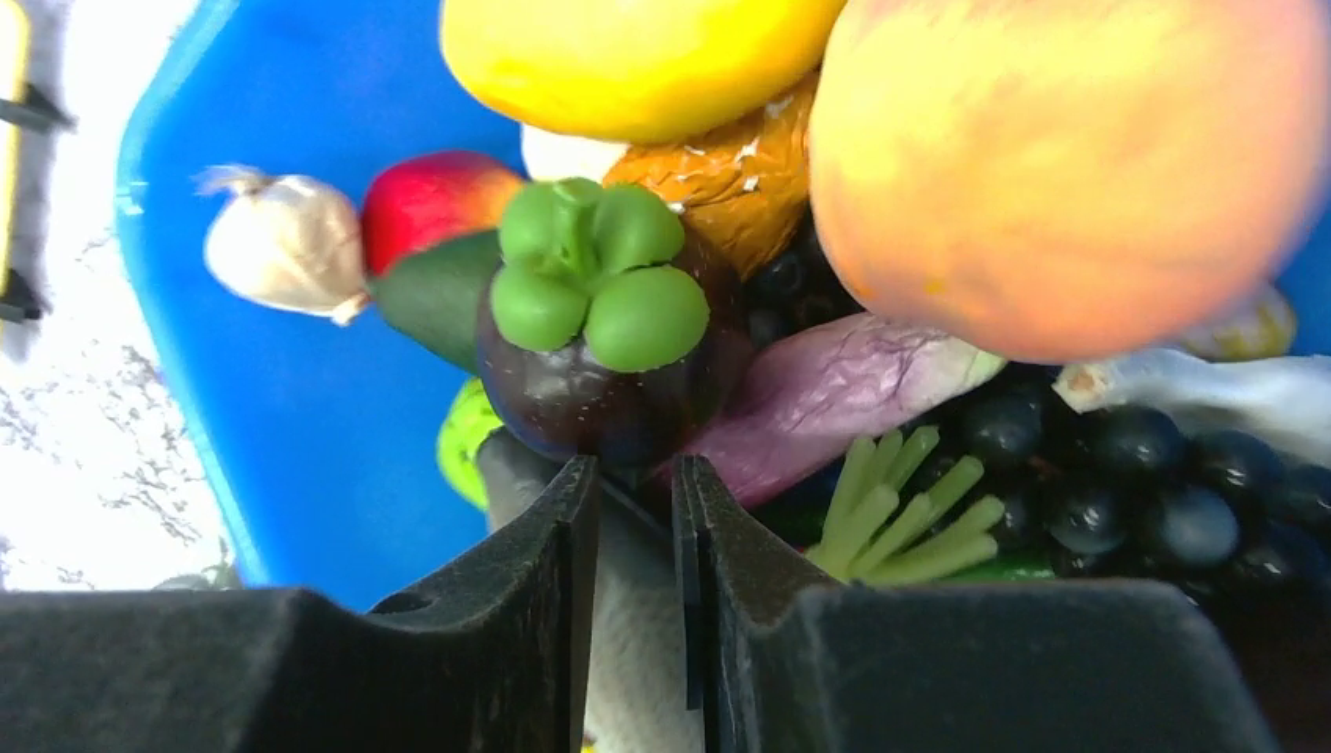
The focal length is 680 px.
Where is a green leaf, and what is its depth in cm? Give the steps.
Location: (649, 314)
Opposite edges: (585, 339), (706, 299)
Size in the image = √((706 − 585)² + (339 − 299)²) = 127 px
Physical size ≈ 2.4 cm
Distance from the camera = focal length × physical size ÷ size in the image = 680 × 2.4 ÷ 127 = 12.9 cm
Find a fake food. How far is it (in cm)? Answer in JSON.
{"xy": [1069, 152], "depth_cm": 8.8}
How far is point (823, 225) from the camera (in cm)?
12.5
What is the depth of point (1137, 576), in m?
0.157
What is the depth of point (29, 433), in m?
0.568
